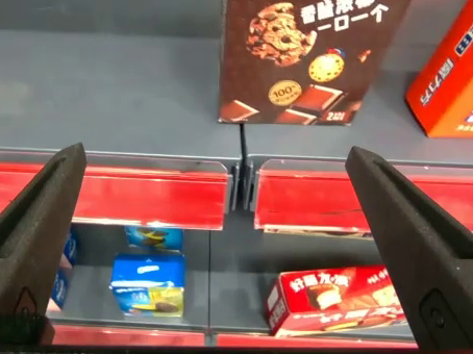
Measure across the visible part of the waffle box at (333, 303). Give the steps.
Actual span ≈ 8.7 cm
Edge pixels: (330, 269), (337, 330)
Span in the image = √((337 − 330)² + (330 − 269)²) = 61 px
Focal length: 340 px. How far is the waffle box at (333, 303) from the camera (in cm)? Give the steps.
Distance from the camera = focal length × actual span / span in the image = 340 × 8.7 / 61 = 48.5 cm
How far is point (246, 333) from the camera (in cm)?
51.0
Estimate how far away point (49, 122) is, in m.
0.229
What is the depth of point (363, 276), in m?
0.467
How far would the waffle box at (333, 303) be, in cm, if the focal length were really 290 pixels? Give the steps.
Distance from the camera = focal length × actual span / span in the image = 290 × 8.7 / 61 = 41.4 cm
